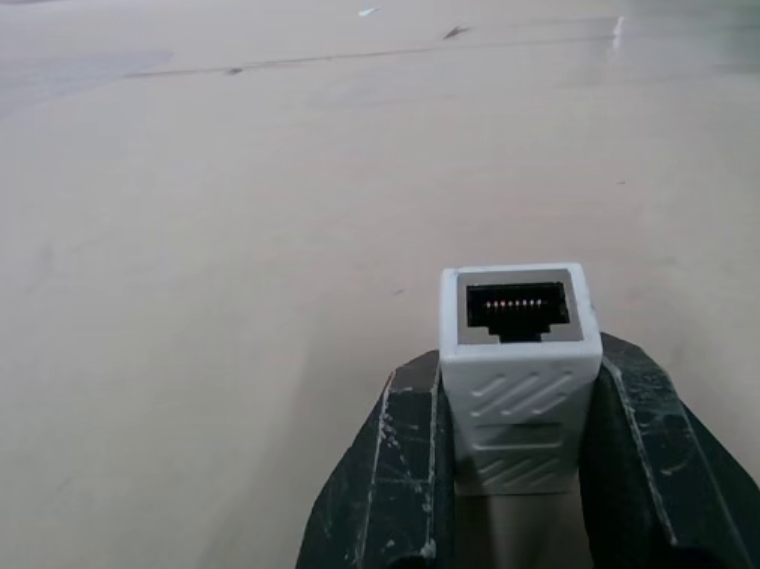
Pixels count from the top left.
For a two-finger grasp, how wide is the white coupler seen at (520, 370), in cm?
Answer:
2.0
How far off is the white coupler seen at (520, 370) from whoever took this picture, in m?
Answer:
0.077
